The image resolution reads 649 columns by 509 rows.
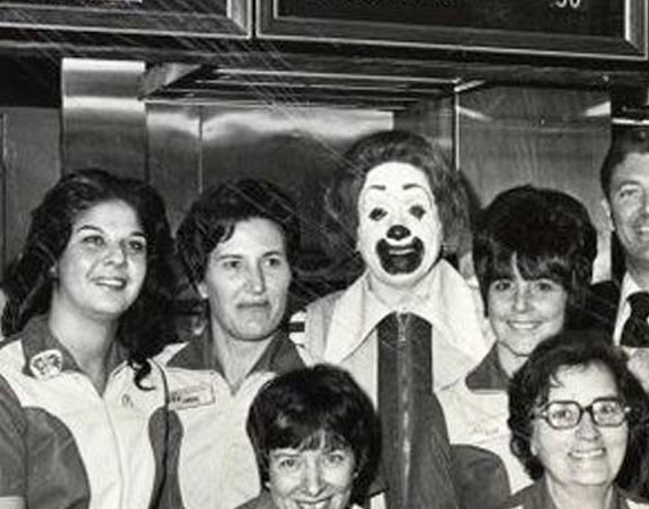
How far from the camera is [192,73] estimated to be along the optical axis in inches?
80.7

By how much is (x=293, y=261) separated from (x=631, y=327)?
0.54 meters

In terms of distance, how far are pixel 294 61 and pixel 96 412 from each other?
1.85 ft

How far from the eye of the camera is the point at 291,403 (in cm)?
203

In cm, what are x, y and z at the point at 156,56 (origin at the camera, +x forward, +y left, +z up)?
(202, 23, 27)

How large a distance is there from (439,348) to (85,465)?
1.78 feet

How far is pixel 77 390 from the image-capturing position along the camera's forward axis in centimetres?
197

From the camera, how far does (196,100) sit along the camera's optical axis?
2.07 metres

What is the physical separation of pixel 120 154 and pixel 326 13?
36 centimetres

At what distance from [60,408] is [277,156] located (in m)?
0.47

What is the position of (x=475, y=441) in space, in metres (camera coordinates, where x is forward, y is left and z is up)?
(2.16, -0.22, -0.28)

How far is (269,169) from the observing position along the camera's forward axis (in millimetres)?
2090

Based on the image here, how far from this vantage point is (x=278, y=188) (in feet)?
6.84

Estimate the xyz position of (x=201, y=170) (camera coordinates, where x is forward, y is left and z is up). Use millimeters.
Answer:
(2072, 175, 119)

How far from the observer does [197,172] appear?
81.4 inches

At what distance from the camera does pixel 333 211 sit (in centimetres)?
210

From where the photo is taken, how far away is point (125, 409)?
2.00 metres

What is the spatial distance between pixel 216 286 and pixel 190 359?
11cm
